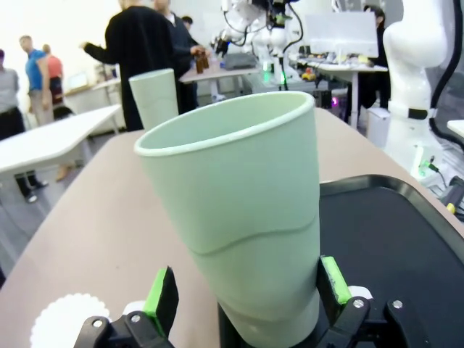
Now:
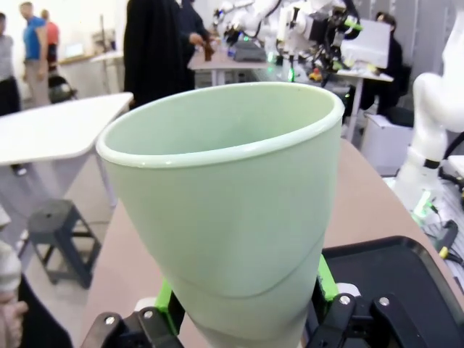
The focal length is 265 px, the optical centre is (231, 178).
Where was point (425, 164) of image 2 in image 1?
[410, 115]
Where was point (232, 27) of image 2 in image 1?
[220, 38]
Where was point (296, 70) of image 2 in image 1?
[288, 72]
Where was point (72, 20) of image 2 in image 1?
[73, 53]
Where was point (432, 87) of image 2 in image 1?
[397, 33]
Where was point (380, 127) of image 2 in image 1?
[382, 118]
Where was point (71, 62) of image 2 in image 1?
[75, 93]
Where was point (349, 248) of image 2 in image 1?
hidden
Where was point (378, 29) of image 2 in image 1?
[363, 16]
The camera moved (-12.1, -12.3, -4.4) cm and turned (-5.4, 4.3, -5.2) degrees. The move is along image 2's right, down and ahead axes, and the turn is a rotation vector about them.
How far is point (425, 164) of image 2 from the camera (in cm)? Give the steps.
Match in image 1: (410, 115)
Lens distortion: too large to triangulate
Estimated depth ≈ 57.6 cm
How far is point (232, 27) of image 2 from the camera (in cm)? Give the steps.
Match in image 1: (220, 38)
Lens distortion: too large to triangulate
Estimated depth ≈ 178.5 cm
